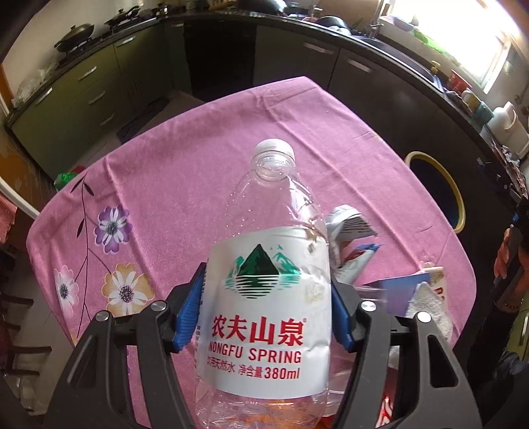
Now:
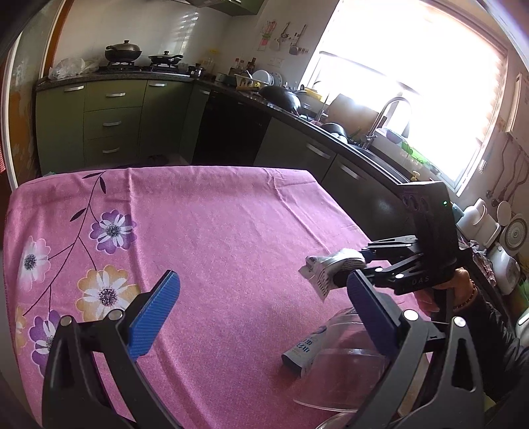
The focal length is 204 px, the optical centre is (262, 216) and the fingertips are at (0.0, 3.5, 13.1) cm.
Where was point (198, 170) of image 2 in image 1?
[172, 124]
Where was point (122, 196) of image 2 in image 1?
[108, 189]
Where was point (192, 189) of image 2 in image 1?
[172, 147]
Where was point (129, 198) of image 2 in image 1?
[114, 189]
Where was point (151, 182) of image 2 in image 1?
[129, 161]
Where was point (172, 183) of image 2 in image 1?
[149, 151]
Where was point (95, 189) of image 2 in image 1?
[84, 196]
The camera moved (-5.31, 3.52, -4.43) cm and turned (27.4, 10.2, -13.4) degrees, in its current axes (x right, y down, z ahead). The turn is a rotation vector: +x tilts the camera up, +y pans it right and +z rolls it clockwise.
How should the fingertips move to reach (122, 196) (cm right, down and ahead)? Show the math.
Match in image 1: (108, 189)
Lens distortion: too large to triangulate
Depth ~ 22.9 cm
Right of the camera ~ -19.0 cm
Down from the camera ~ -2.8 cm
From the fingertips = (right, down, depth) - fingertips = (-19.0, -2.8, 22.9) - (0.0, 3.5, 13.1) = (-19.0, -6.3, 9.8) cm
Between the fingers? no
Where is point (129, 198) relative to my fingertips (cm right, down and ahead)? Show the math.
Match in image 1: (114, 189)
Lens distortion: too large to triangulate
Depth ~ 23.3 cm
Right of the camera ~ -18.1 cm
Down from the camera ~ -2.5 cm
From the fingertips = (right, down, depth) - fingertips = (-18.1, -2.5, 23.3) - (0.0, 3.5, 13.1) = (-18.1, -6.0, 10.2) cm
Between the fingers? no
